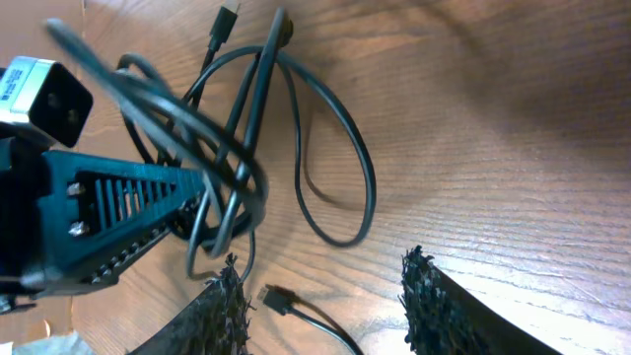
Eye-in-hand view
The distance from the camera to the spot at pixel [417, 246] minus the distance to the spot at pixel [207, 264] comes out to -16.5 cm.
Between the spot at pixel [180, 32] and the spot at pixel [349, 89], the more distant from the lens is the spot at pixel [180, 32].
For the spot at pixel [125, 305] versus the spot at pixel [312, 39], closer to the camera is the spot at pixel [312, 39].
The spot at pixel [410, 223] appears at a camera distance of 21.0 cm.
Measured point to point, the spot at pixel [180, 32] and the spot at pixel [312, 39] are 25.5 cm apart.
